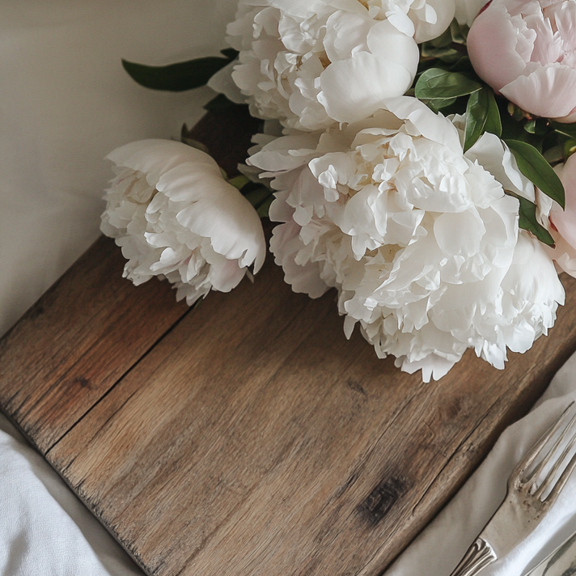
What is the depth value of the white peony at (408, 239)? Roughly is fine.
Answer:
0.39 metres.
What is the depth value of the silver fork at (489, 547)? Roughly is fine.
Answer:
0.48 metres.
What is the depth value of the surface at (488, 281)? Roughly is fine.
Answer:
0.41 metres.
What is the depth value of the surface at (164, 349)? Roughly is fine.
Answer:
0.50 metres.
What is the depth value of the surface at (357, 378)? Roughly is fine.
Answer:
0.51 metres.
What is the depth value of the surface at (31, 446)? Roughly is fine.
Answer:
0.50 metres.
